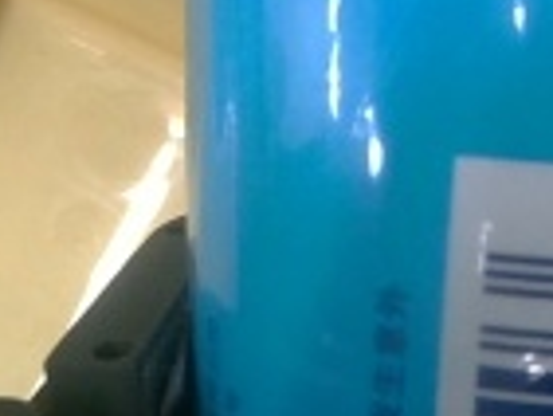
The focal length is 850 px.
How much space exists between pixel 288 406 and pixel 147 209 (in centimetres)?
23.0

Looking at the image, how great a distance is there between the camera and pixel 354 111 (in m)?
0.06

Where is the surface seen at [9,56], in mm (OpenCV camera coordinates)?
(-84, -49, 293)

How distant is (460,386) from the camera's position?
0.190ft

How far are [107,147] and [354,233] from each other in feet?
0.79

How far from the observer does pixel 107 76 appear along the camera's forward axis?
29.2 centimetres

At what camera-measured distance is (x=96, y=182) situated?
0.29m

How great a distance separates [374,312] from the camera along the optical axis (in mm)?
60

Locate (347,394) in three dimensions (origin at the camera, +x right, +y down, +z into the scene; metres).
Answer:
(0.005, 0.014, 0.062)

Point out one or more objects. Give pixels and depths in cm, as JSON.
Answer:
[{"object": "tube", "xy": [551, 131], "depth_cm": 5.5}]

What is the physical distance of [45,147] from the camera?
0.29m

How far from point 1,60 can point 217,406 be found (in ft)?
0.80

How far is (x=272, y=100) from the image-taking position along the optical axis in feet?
0.21

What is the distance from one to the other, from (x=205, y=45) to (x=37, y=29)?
0.24 metres

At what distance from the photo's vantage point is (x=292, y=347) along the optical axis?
0.213 ft
